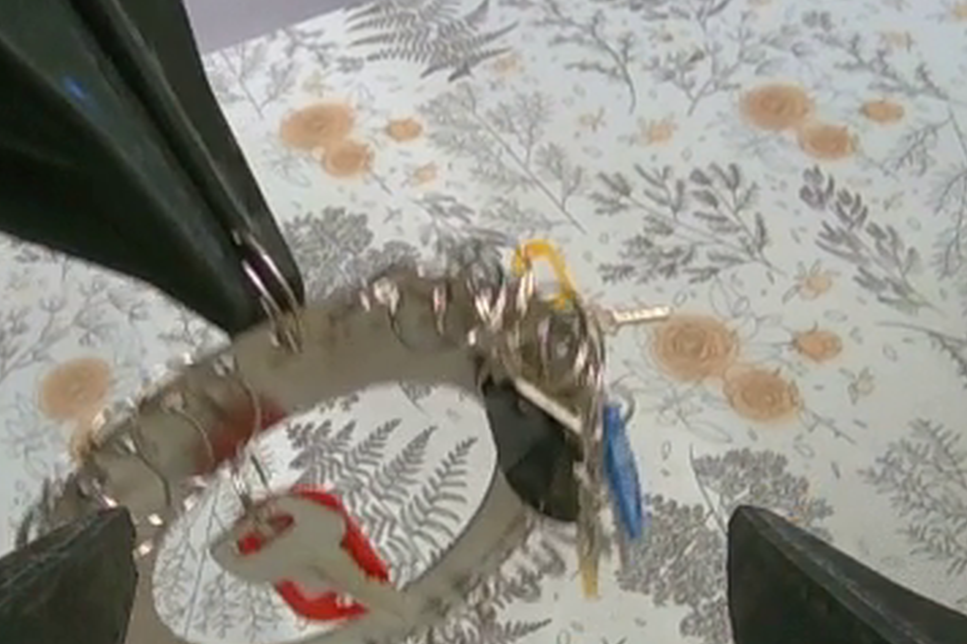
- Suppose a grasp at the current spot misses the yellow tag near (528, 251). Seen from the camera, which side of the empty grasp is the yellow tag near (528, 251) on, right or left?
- right
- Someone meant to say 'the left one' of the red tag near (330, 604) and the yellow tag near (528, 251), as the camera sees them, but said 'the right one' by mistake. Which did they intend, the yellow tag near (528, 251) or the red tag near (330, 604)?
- the red tag
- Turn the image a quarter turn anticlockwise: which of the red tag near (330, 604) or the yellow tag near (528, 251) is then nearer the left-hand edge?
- the yellow tag
